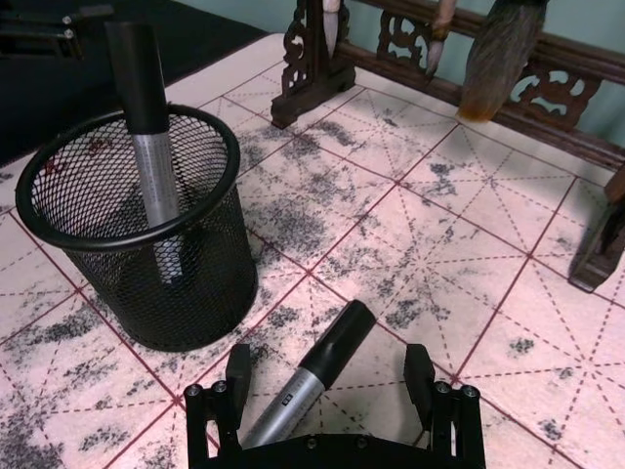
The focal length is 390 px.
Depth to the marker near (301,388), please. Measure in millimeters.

179 mm

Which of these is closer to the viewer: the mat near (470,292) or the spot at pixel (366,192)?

The mat near (470,292)

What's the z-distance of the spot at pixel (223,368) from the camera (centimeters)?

20.0 cm

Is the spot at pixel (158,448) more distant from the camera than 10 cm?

Yes

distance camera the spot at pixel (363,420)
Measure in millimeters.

183 mm

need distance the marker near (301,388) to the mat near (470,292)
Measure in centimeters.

11.4 cm

